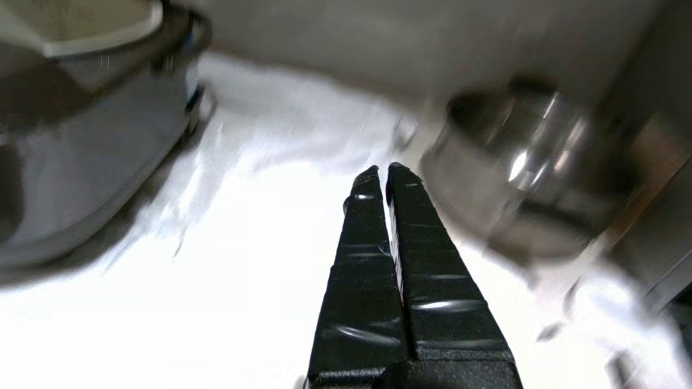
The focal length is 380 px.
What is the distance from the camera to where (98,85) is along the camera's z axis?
0.299m

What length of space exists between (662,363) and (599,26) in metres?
0.478

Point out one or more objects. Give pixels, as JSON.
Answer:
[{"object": "steel pan", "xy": [529, 177]}]

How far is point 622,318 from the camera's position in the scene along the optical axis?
0.407 metres

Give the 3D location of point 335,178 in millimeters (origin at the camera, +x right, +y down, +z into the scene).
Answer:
(-13, -21, 502)

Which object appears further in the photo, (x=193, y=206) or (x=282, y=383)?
(x=193, y=206)

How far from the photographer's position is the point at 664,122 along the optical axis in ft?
1.514

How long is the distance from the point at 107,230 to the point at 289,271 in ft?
0.600

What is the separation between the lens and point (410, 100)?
0.689m

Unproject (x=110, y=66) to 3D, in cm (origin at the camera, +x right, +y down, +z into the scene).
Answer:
(-19.4, -10.5, 31.8)

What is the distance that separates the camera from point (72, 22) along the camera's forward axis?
480mm

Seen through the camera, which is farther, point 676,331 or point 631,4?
point 631,4

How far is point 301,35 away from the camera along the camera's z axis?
2.207 ft

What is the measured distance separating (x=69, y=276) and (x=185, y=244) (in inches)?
3.80

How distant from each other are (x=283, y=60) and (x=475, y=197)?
1.490 feet

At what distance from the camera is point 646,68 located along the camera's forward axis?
1.719 feet

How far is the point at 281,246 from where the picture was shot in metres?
0.405

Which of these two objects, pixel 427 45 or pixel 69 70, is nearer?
pixel 69 70
